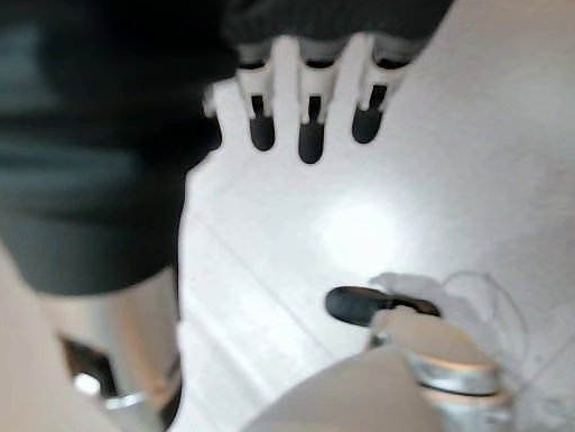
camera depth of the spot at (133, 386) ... 15 cm
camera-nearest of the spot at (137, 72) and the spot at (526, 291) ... the spot at (137, 72)
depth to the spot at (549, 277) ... 60 cm
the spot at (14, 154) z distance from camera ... 9 cm
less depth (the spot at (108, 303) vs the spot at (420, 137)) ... the spot at (108, 303)
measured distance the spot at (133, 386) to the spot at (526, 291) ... 65 cm
